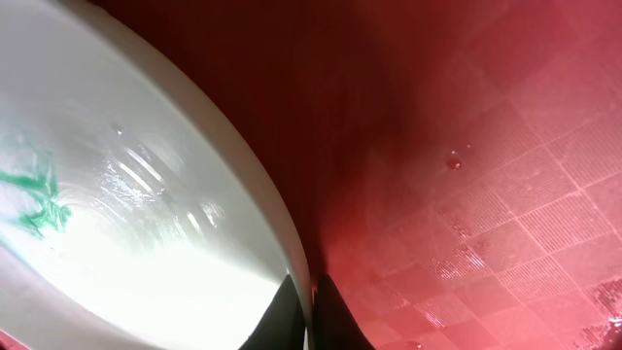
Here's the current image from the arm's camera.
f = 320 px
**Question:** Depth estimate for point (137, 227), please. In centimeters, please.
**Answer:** Maybe 10.3 centimeters.

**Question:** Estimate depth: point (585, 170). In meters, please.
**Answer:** Looks like 0.061 meters.

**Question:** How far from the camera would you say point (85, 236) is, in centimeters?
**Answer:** Roughly 11.6 centimeters.

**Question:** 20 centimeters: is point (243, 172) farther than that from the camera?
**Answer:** No

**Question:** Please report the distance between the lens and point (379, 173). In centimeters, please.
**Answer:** Looks like 7.4 centimeters.

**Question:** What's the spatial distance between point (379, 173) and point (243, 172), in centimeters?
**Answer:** That's roughly 3.3 centimeters.

